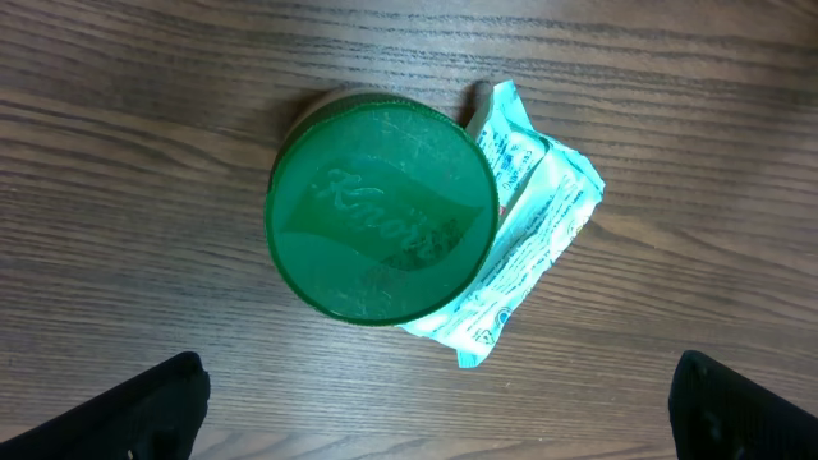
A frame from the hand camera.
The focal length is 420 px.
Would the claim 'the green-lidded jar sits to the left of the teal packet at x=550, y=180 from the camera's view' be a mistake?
no
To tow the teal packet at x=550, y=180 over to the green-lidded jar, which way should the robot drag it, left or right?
left
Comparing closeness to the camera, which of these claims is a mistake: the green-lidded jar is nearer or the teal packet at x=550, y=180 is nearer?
the teal packet is nearer
